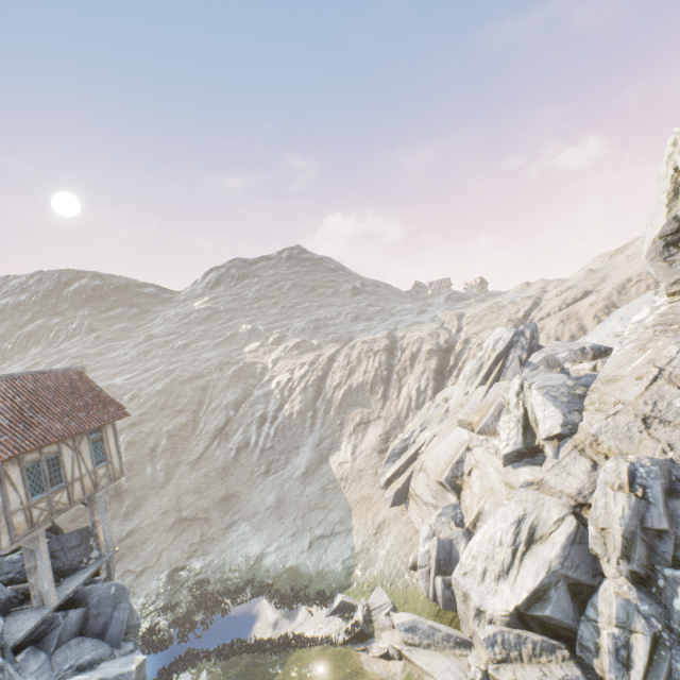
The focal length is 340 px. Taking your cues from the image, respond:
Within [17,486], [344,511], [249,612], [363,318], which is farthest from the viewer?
[363,318]

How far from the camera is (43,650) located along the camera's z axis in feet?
40.8

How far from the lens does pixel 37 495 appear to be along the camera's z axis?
42.5 feet

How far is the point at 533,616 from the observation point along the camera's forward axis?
12453mm

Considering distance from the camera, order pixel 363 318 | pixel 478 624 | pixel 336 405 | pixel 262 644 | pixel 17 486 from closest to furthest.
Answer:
pixel 17 486 < pixel 478 624 < pixel 262 644 < pixel 336 405 < pixel 363 318

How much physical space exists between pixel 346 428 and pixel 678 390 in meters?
27.4

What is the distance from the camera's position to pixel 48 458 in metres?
13.7

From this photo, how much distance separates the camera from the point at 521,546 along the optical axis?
570 inches

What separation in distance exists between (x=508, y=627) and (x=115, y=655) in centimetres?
1541

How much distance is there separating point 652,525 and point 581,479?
3.56 metres

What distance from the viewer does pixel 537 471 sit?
1739 cm

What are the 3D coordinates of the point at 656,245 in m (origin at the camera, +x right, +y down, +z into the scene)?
(15.40, -4.58, 16.56)

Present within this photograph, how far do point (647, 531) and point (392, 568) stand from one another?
1326cm

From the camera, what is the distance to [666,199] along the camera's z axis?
54.1ft

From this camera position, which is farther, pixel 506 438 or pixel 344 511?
pixel 344 511

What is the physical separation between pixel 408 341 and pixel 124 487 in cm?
3735

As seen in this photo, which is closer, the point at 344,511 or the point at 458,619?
the point at 458,619

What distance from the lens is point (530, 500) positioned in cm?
1614

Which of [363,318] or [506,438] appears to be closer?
[506,438]

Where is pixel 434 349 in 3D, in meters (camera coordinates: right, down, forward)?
(12.03, 1.16, 43.50)

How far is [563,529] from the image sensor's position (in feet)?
45.4

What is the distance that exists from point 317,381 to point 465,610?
32910mm

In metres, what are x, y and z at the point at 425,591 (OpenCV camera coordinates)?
(4.47, 13.12, 17.75)
